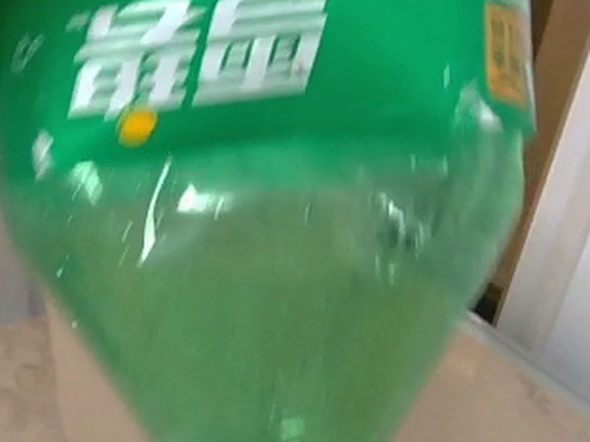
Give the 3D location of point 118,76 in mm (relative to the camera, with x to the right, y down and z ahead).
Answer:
(-16, -13, 70)

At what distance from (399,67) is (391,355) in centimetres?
2.9

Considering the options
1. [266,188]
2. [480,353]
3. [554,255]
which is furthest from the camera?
[554,255]

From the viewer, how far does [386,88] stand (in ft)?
0.233

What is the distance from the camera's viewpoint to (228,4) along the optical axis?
0.226 ft

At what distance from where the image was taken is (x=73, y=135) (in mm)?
72

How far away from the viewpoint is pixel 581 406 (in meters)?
0.681

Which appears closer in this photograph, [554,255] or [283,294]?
[283,294]

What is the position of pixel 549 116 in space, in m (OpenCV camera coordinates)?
(0.252, -0.102, 0.768)

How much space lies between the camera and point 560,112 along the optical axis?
2.487 feet

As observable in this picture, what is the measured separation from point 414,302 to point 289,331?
0.013 m

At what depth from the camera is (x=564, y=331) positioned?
80.5cm

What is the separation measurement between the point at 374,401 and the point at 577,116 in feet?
2.384

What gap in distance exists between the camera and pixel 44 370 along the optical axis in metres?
0.626

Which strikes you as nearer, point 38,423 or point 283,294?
point 283,294

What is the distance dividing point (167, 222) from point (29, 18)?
2.5cm

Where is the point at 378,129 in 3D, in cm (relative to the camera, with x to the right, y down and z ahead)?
(0.8, -0.8, 7.1)

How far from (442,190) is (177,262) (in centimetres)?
2.6

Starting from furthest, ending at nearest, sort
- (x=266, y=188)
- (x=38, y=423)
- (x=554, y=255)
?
(x=554, y=255)
(x=38, y=423)
(x=266, y=188)

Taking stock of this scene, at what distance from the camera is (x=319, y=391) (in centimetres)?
7.6

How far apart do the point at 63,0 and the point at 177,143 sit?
0.018 metres

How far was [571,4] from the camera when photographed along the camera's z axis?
72.9 centimetres

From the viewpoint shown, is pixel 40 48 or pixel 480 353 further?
pixel 480 353
